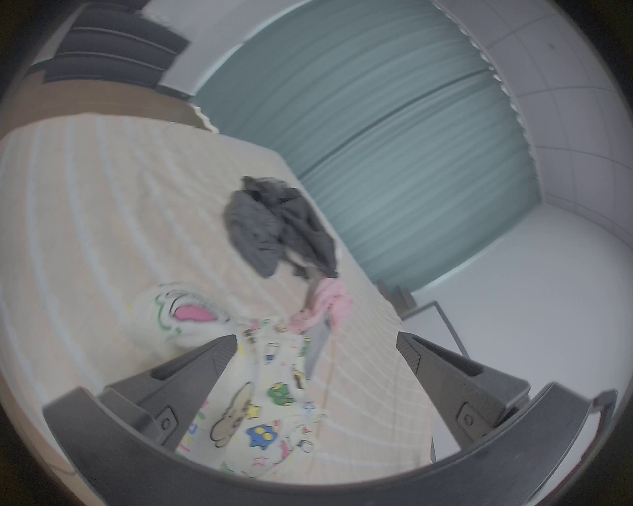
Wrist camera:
Would point [251, 207] be more than 100 millimetres from the camera in this shot?
Yes.
what depth is point [216, 263] at
[millimetres]
299
Using depth, how far is point [251, 207] from point [440, 116]? [millimetres]
1810
What is the depth value of point [201, 240]? [millimetres]
293
does point [441, 121] sit further than 2000 millimetres away from the lens
No.
I want to know how far point [440, 116] is from the camera. [millimetres]
1035
Is point [443, 188] less than 3000 millimetres out from the lens?
Yes.
Checking: how far is point [216, 148] from my camera right now? [millimetres]
504
